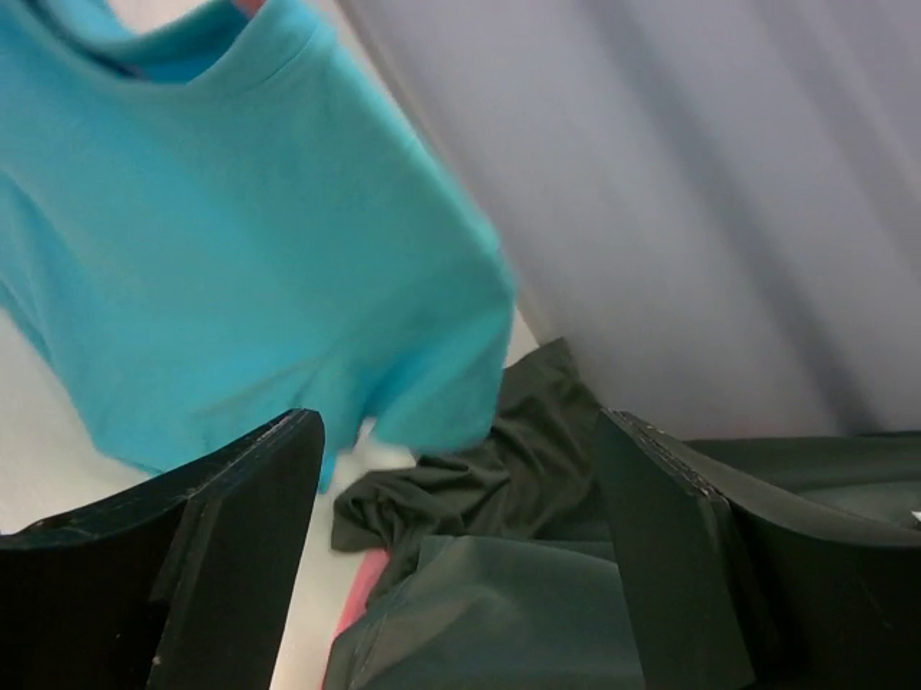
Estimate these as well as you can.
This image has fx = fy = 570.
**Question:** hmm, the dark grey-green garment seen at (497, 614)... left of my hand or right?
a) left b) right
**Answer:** b)

